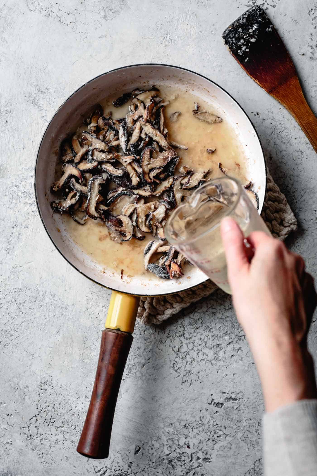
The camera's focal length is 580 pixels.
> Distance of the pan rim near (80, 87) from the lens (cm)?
66.1
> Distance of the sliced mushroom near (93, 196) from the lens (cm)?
67.4
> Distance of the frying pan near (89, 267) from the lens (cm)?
68.1
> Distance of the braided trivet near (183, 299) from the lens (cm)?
67.9
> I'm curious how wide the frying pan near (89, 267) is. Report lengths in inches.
10.2
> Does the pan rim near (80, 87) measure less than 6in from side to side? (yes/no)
no
